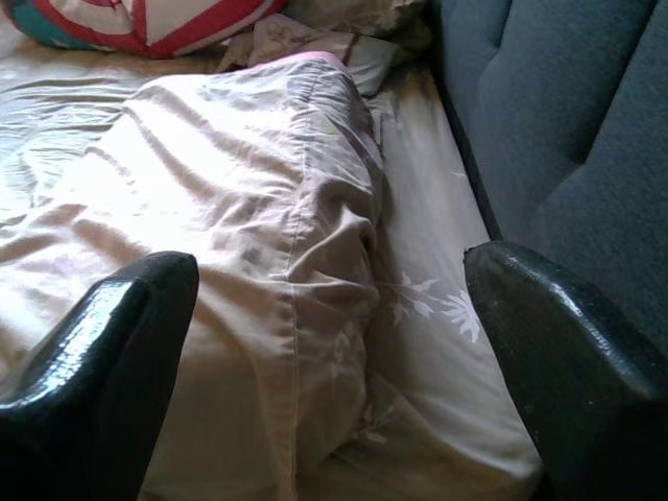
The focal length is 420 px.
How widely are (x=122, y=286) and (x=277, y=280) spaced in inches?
8.72

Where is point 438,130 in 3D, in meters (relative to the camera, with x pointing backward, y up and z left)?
(-0.741, 0.200, -0.184)

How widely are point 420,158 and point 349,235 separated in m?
0.369

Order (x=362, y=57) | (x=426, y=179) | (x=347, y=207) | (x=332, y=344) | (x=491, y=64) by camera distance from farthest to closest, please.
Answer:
(x=362, y=57)
(x=426, y=179)
(x=491, y=64)
(x=347, y=207)
(x=332, y=344)

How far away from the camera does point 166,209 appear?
0.406 meters

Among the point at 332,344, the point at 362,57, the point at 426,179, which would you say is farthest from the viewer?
the point at 362,57

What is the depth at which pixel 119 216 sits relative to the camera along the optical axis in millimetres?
401

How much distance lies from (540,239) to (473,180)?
9.82 inches

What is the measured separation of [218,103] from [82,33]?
0.706m

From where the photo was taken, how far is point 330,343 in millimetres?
286

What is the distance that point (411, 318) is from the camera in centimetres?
43.7

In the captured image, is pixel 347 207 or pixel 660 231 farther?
pixel 347 207

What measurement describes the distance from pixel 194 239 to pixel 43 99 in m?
0.807

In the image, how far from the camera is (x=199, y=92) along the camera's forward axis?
603mm

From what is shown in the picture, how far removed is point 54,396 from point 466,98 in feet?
2.213

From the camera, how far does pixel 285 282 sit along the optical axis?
0.295 metres

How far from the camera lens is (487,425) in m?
0.362

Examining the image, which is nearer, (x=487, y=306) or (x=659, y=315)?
(x=487, y=306)

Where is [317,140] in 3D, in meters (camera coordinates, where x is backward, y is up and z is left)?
(-0.469, 0.116, 0.020)

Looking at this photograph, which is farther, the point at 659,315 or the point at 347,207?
the point at 347,207

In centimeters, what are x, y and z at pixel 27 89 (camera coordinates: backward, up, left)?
(-91.8, 34.3, 68.5)

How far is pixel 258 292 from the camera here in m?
0.281

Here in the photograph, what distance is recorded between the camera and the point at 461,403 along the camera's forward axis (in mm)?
373
